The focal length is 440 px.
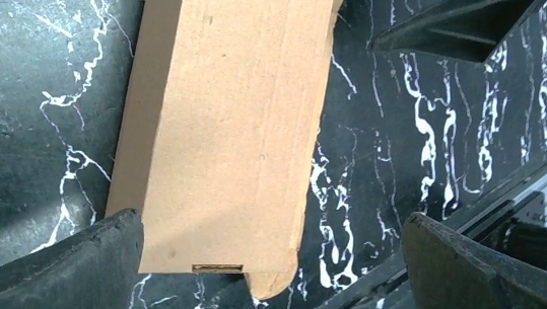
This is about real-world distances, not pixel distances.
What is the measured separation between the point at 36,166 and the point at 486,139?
0.444 meters

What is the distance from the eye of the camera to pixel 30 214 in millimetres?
218

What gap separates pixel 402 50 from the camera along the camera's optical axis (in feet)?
1.006

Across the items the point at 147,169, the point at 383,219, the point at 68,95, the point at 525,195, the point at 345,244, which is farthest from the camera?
the point at 525,195

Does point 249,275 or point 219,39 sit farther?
point 249,275

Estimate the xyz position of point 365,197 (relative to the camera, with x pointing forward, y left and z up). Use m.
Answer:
(0.370, -0.078, -0.036)

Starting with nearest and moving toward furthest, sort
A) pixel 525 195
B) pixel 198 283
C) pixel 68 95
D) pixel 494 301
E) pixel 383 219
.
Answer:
pixel 494 301, pixel 68 95, pixel 198 283, pixel 383 219, pixel 525 195

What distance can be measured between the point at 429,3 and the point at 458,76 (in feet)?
0.272

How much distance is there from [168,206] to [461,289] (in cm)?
14.1

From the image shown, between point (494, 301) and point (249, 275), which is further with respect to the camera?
point (249, 275)

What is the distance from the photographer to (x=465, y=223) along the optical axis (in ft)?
1.558

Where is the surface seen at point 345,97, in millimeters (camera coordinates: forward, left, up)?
(343, -56, 44)

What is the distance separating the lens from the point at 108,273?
0.120 m

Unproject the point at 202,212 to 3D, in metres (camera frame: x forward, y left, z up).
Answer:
(0.218, 0.035, -0.029)

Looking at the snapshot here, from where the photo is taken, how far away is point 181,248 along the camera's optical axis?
0.697 ft

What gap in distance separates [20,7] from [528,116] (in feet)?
1.802

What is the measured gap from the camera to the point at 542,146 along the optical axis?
57.6 centimetres

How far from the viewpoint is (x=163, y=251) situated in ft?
0.679

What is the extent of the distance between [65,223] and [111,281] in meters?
0.124

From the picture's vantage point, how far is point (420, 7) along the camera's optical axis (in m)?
0.389

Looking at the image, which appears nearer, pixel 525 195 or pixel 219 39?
pixel 219 39

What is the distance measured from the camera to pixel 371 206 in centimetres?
37.6

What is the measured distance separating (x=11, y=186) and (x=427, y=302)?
7.67 inches
